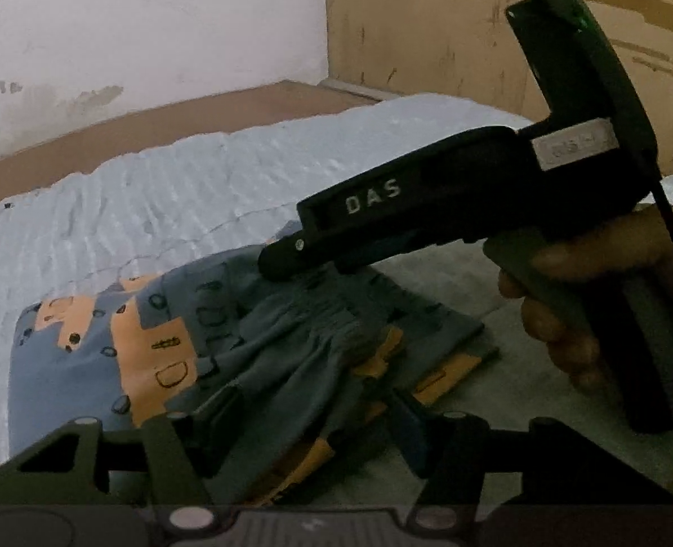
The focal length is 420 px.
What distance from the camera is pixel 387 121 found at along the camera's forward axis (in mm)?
607

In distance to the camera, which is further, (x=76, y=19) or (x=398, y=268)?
(x=76, y=19)

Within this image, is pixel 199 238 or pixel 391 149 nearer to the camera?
pixel 199 238

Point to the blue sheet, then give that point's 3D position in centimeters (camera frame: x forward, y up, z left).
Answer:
(30,255), at (33.5, 2.2, 30.4)

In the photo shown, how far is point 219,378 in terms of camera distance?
17.7 cm

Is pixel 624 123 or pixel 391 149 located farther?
pixel 391 149

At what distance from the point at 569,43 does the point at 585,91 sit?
2.0cm

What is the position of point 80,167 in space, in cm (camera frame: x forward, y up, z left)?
(74.3, 23.2, 53.6)

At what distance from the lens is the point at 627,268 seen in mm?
126

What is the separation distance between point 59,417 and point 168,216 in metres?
0.246

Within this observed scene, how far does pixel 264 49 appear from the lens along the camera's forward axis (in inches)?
50.74

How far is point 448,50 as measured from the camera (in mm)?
932

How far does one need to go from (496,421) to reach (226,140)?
1.634 feet

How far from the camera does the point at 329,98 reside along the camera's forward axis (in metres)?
1.055

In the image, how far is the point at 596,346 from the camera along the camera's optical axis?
143mm

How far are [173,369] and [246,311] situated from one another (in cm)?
5.3

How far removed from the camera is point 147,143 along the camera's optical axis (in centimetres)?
82.1

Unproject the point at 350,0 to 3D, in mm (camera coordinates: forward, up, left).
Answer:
(1177, 908, -55)
